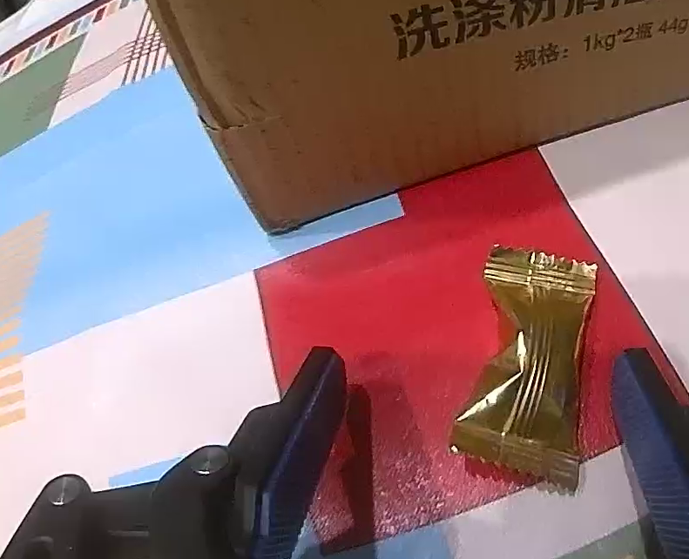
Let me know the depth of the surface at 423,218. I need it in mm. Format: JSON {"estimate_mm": 157}
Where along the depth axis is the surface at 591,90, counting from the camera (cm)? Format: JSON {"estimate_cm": 14.1}
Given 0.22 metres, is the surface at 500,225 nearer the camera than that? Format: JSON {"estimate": true}
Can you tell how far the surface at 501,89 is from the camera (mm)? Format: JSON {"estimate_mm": 135}
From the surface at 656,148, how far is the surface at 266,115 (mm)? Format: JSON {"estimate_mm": 121}
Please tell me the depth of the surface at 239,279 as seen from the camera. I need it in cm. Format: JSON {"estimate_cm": 16.6}
